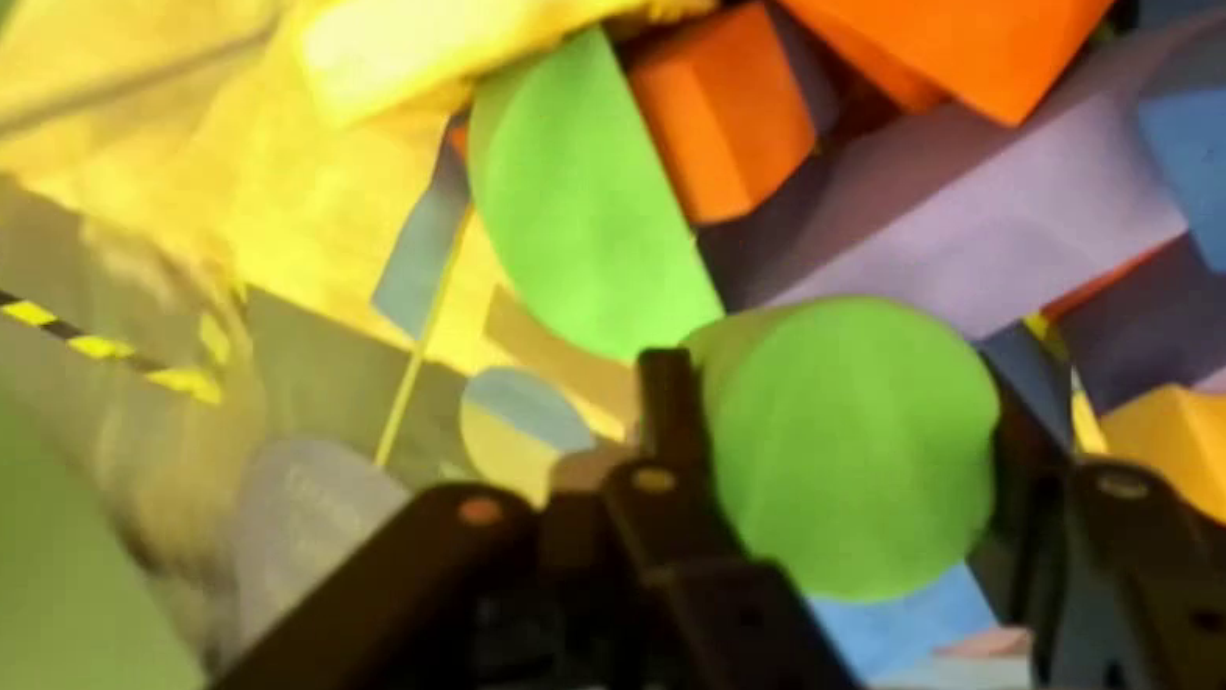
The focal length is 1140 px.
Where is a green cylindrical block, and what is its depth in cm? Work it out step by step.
Position in the image: (857, 461)
Endpoints: (823, 300), (895, 597)
Apparent size = sqrt((895 - 823)**2 + (597 - 300)**2) = 306 px
Real size ~ 3.8 cm
Depth = focal length * real size / apparent size = 1140 * 3.8 / 306 = 14.2 cm
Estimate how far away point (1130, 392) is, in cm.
25.8
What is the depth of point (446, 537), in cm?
11.1
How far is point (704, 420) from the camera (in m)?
0.14
